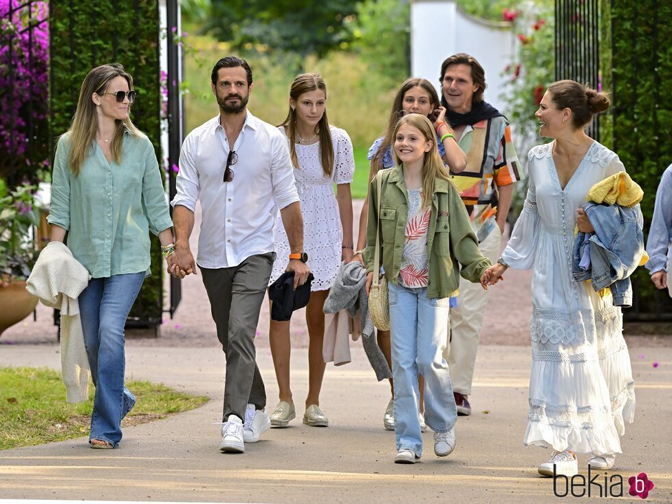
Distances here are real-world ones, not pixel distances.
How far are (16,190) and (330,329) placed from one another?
6.93 m

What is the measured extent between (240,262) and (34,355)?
5.92m

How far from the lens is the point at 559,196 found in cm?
1014

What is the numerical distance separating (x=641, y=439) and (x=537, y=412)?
180cm

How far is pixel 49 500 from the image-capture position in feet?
29.0

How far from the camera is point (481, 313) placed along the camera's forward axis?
13133 millimetres

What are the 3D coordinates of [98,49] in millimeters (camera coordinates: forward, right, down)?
(17656, -1814, -1542)

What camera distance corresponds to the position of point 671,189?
38.0 feet

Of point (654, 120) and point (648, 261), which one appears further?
point (654, 120)

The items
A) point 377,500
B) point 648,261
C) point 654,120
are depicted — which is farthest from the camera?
point 654,120

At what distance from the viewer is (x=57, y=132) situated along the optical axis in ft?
58.1

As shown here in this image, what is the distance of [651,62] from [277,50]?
6036cm

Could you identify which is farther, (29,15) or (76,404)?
(29,15)

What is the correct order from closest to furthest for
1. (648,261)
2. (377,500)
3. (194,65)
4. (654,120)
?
(377,500) < (648,261) < (654,120) < (194,65)

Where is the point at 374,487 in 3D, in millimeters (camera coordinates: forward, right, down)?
(9539, 159, 972)

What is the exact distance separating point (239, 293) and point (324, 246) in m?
1.72

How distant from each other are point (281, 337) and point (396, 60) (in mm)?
50154

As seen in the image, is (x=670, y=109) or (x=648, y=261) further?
(x=670, y=109)

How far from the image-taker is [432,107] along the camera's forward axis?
481 inches

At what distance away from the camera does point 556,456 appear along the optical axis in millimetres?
9992

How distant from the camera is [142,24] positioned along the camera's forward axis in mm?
17797

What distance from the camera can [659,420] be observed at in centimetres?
1255

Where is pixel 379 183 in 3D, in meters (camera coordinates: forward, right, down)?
(11.06, 0.21, -0.33)
